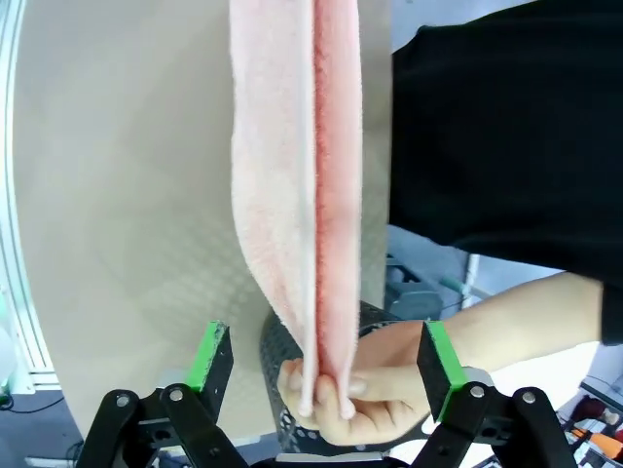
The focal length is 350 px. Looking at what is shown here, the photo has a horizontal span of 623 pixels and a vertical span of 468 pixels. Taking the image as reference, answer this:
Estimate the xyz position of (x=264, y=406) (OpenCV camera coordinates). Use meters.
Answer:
(-0.090, 0.309, 0.605)

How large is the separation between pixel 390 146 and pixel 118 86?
452 mm

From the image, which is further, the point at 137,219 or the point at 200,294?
the point at 200,294

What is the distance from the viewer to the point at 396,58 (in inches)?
23.56

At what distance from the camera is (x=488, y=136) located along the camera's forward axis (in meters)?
0.41

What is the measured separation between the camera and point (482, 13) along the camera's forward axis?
160.5 centimetres

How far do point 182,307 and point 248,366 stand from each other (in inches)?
6.21

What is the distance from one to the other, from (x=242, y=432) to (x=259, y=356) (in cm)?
18.2

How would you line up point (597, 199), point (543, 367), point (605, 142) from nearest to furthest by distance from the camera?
point (605, 142), point (597, 199), point (543, 367)

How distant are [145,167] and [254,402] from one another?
44.4 centimetres

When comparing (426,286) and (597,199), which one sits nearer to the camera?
(597,199)

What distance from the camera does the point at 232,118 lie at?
0.47m

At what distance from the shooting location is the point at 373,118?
553 millimetres

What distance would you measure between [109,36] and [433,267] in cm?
183.3

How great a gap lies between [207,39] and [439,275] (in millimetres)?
1780

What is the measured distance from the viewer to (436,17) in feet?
4.95

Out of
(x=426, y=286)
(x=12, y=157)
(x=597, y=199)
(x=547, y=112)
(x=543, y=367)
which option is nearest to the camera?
(x=597, y=199)

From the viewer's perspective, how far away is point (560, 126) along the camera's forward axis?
31.8 centimetres

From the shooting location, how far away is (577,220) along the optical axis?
0.33 meters

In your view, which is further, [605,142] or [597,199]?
[597,199]

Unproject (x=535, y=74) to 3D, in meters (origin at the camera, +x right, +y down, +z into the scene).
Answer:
(0.269, -0.199, 0.330)

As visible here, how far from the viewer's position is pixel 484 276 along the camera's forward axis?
2048 millimetres

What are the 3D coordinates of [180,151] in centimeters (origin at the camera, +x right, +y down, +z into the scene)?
(-18.4, -12.4, 45.9)
